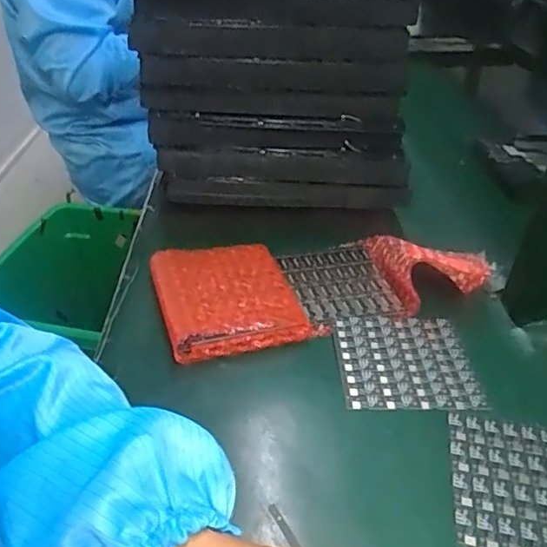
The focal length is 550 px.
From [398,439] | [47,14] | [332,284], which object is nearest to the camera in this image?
[398,439]

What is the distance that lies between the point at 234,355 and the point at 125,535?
0.208 meters

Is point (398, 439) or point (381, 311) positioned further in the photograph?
point (381, 311)

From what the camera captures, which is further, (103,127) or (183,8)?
(103,127)

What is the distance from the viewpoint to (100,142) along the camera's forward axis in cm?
109.0

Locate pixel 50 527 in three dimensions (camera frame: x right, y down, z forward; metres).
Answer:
(-0.102, 0.117, 0.246)

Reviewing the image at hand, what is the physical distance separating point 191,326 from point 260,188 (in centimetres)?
17.7

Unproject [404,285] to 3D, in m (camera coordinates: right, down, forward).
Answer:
(0.116, 0.010, 0.495)

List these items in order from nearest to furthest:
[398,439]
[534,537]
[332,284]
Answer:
[534,537], [398,439], [332,284]

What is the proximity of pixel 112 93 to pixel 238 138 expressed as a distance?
0.585m

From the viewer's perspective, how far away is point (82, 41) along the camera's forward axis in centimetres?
91.9

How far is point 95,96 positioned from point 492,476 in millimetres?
915

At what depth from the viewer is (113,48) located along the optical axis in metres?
0.950

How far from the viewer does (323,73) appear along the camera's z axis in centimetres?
49.4

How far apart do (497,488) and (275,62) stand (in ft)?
1.232

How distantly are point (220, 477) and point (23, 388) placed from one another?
5.00 inches

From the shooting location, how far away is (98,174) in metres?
1.145

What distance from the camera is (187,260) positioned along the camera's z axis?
49.4 cm

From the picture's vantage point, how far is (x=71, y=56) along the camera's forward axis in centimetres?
93.0

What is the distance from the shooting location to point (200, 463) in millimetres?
290

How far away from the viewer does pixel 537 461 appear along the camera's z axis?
36.8 centimetres

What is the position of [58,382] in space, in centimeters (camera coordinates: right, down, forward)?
(-12.3, 6.3, 30.7)
